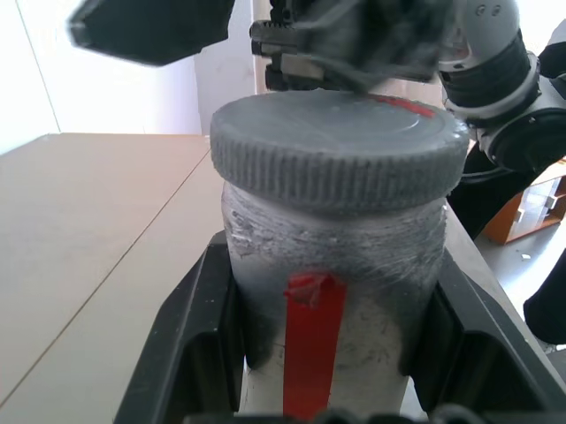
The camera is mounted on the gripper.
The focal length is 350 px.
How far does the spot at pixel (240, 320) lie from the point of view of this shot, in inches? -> 2.8 inches
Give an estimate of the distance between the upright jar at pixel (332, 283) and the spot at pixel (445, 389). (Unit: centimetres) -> 3.2 centimetres
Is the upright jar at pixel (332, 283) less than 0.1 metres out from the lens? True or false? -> true
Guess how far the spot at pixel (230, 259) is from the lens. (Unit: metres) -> 0.070 metres
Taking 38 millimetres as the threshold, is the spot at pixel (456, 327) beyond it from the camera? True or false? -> true
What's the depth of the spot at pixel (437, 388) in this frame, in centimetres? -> 6.7 centimetres
